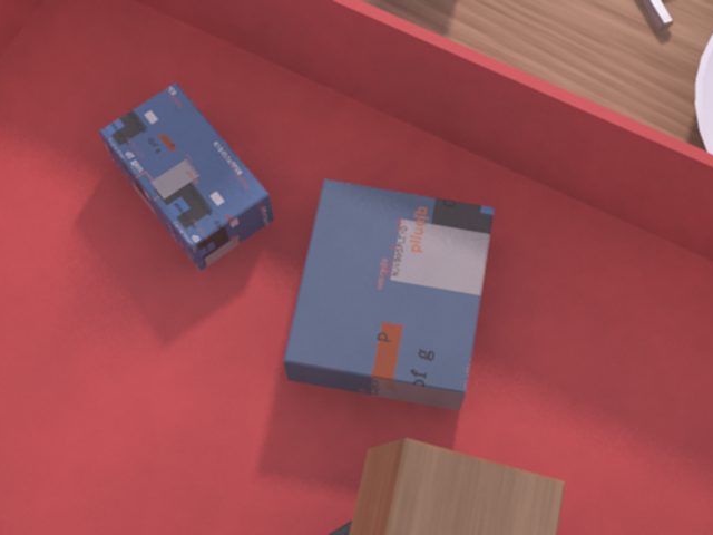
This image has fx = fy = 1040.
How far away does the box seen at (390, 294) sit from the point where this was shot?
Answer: Close to 431 millimeters.
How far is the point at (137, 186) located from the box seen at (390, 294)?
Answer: The distance is about 126 millimeters.
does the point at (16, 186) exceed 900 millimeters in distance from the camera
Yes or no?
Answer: no
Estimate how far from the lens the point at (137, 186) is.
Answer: Looks like 466 millimeters.
